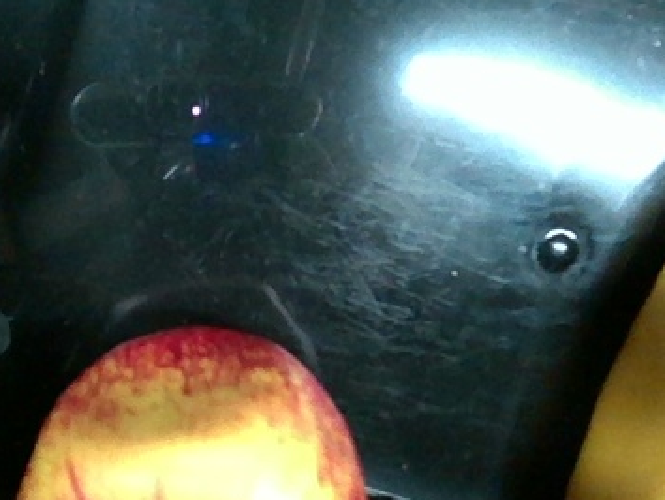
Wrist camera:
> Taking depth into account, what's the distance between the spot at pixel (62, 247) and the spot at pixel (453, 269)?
Looks like 9.4 centimeters.
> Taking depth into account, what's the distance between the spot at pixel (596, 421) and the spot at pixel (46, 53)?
Looks like 15.6 centimeters.
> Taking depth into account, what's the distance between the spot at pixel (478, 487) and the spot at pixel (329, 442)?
Looks like 7.7 centimeters.
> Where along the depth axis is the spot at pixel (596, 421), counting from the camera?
About 18.5 centimeters.
